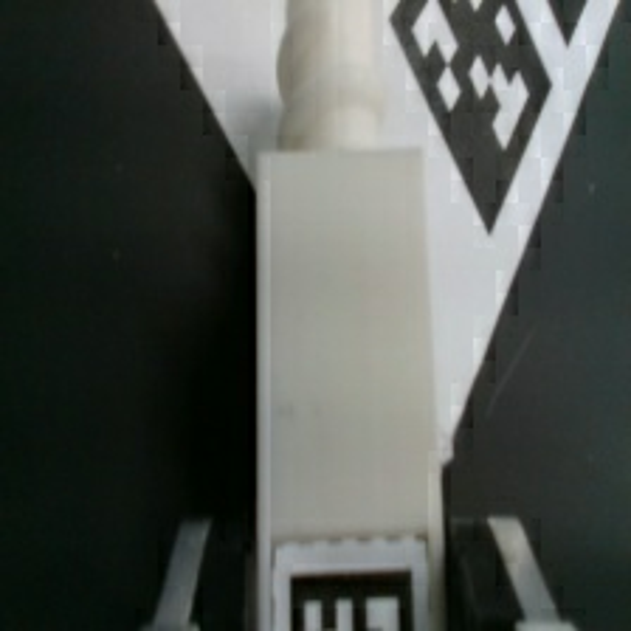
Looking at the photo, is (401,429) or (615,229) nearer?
(401,429)

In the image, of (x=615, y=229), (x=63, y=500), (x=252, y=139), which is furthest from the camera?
(x=615, y=229)

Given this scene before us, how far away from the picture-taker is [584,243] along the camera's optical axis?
156 mm

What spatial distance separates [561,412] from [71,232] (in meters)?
0.141

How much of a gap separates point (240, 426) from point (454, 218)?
7.3cm

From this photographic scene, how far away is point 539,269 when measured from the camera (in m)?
0.146

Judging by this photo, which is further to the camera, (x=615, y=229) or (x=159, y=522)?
(x=615, y=229)

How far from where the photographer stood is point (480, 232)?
0.449 feet

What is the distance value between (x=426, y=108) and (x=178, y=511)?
93mm

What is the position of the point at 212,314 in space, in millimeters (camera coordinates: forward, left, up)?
(102, 25, 0)

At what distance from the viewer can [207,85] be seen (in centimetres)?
10.7

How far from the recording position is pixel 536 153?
151 millimetres

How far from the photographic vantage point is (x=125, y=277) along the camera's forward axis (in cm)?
9.6

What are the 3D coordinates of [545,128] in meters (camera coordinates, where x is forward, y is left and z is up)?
(0.154, -0.077, 0.035)

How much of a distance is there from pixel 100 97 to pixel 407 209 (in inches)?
2.71

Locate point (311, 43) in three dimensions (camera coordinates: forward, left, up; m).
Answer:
(0.112, 0.002, 0.038)

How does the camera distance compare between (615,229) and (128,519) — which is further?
(615,229)

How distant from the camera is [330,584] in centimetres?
9.1

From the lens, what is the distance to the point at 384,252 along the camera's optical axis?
0.099 meters

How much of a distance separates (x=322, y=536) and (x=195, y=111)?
0.203 feet

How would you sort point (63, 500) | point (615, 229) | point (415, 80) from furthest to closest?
point (615, 229) → point (415, 80) → point (63, 500)

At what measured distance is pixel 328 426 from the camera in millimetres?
94

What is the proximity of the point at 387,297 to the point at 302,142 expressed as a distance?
0.031m
